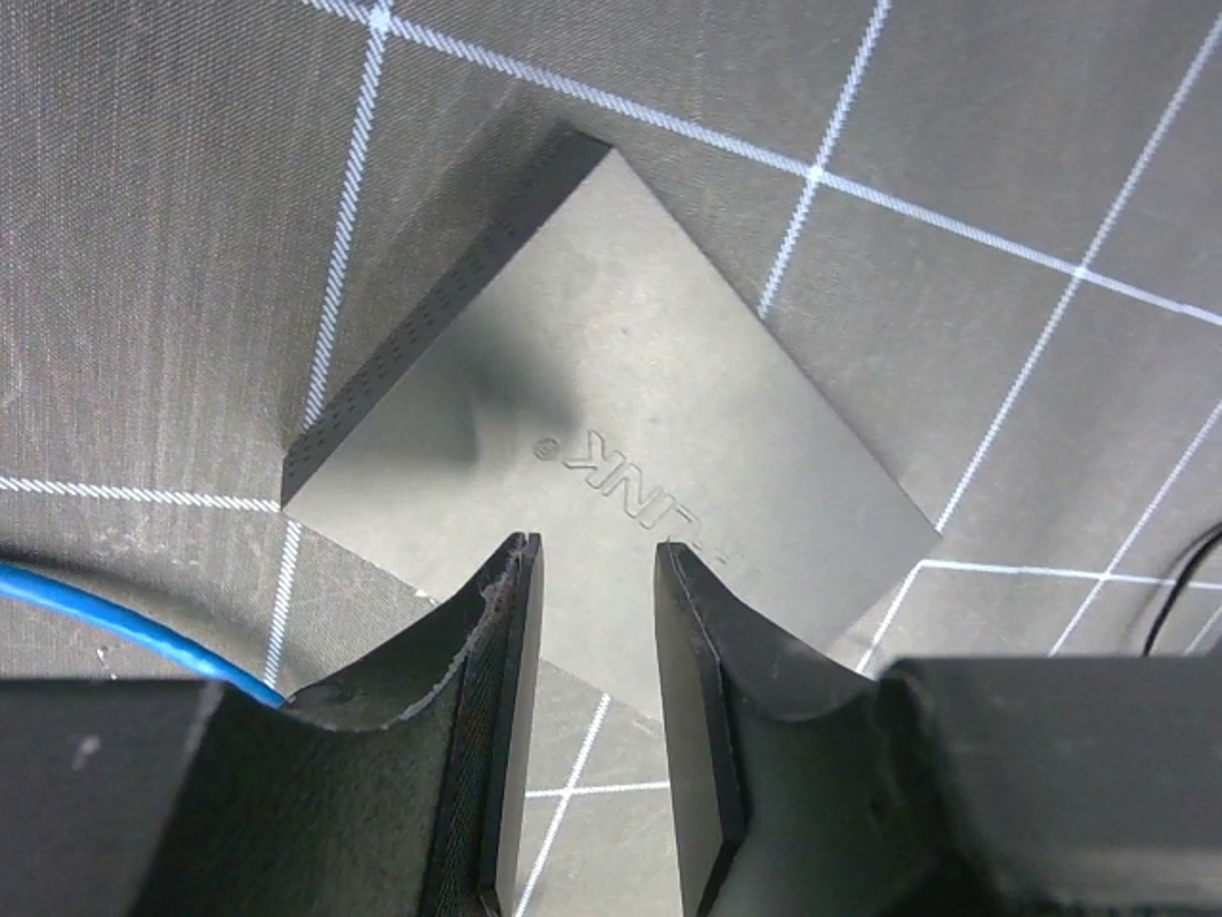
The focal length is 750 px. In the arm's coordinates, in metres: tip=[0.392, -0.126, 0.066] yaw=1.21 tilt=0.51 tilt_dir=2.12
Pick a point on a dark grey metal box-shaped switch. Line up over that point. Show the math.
Dark grey metal box-shaped switch: at (583, 392)
Where the gripper would land: (556, 487)
Error right in the picture ≈ 0.006 m
Error up in the picture ≈ 0.023 m
Picture right, in the arm's axes = (cos(yaw), sin(yaw)) = (cos(1.21), sin(1.21)) = (0.353, 0.936)
Picture up, in the arm's axes = (-sin(yaw), cos(yaw)) = (-0.936, 0.353)
Move = error right × picture right + error up × picture up = 0.006 × (0.353, 0.936) + 0.023 × (-0.936, 0.353) = (-0.019, 0.014) m
Target = tip + move = (0.392, -0.126) + (-0.019, 0.014) = (0.373, -0.112) m
Distance to move = √((-0.019)² + 0.014²) = 0.024 m
Lined up before the move (within 0.02 m)? 0.024 ≥ 0.02, so no
